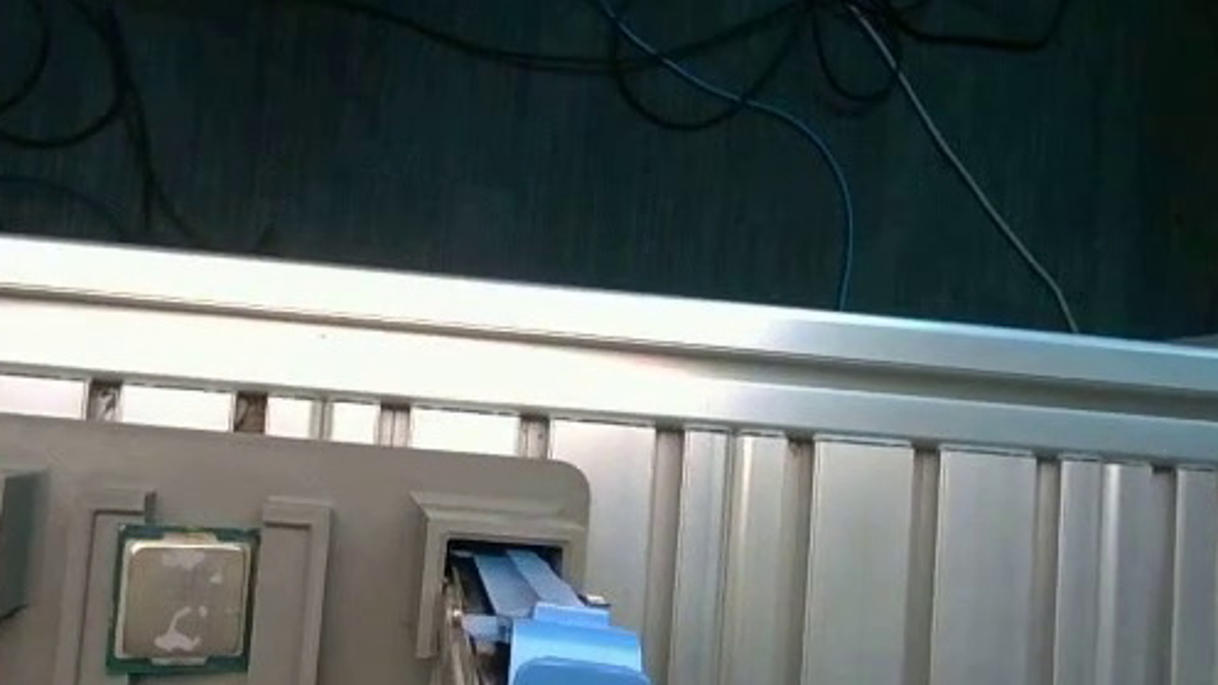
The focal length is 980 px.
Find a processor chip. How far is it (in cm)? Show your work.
Pixel: (180, 590)
Edges: (175, 671), (186, 529)
Size in the image = √((186 - 175)² + (671 - 529)²) = 142 px
True size ≈ 3.7 cm
Distance from the camera = focal length · true size / size in the image = 980 · 3.7 / 142 = 25.5 cm
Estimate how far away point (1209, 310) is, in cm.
121.5
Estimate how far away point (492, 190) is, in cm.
112.8
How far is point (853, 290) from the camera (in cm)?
116.8
